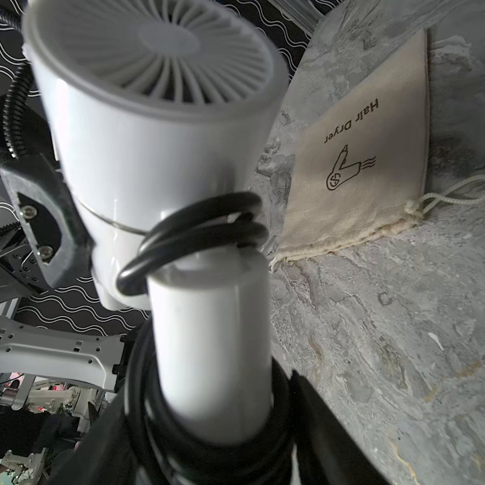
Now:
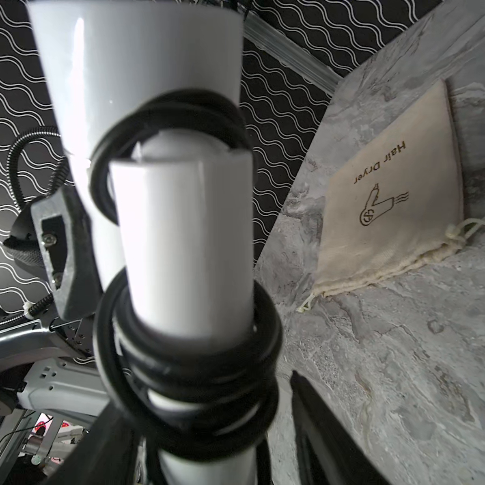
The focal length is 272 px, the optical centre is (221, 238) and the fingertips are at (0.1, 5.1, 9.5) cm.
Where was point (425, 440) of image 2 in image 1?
[364, 402]
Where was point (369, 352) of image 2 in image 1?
[323, 319]
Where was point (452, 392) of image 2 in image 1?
[392, 361]
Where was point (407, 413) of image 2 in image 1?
[351, 377]
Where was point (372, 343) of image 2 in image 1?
[327, 310]
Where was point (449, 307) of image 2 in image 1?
[399, 280]
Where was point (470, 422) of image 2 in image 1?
[404, 389]
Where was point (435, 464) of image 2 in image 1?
[369, 424]
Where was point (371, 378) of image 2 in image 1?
[322, 343]
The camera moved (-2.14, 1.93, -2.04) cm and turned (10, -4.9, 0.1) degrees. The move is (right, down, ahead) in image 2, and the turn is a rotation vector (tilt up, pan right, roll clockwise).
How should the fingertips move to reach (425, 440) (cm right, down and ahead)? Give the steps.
In image 1: (364, 402)
Lens distortion: small
Corrected for the turn = (364, 402) rotated by (-10, 4.9, -0.1) degrees = (419, 487)
Disparity in y = 487 − 440 = 47 px
Pixels from centre = 487 − 238 = 249 px
Depth = (focal length × move down − pixels from centre × move ahead) / disparity = (272 × 1.93 − 249 × (-2.04)) / 47 = (524.96 − (-507.96)) / 47 = 1032.92 / 47 = 22.0 cm
Right of the camera ≈ 16.6 cm
Down from the camera ≈ 15.3 cm
From the fingertips = (right, down, depth) − fingertips = (16.6, 15.3, 22.0) − (0.1, 5.1, 9.5) = (16.5, 10.2, 12.5) cm
Would the fingertips close on that exact spot? no
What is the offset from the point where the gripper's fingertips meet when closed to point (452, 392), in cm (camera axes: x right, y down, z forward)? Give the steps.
In image 1: (392, 361)
Lens distortion: small
Corrected for the turn = (392, 361) rotated by (-10, 4.9, -0.1) degrees = (448, 434)
Disparity in y = 434 − 392 = 42 px
Pixels from centre = 434 − 238 = 196 px
Depth = (focal length × move down − pixels from centre × move ahead) / disparity = (272 × 1.93 − 196 × (-2.04)) / 42 = (524.96 − (-399.84)) / 42 = 924.8 / 42 = 22.0 cm
Right of the camera ≈ 18.8 cm
Down from the camera ≈ 11.7 cm
From the fingertips = (right, down, depth) − fingertips = (18.8, 11.7, 22.0) − (0.1, 5.1, 9.5) = (18.7, 6.6, 12.5) cm
Would the fingertips close on that exact spot? no
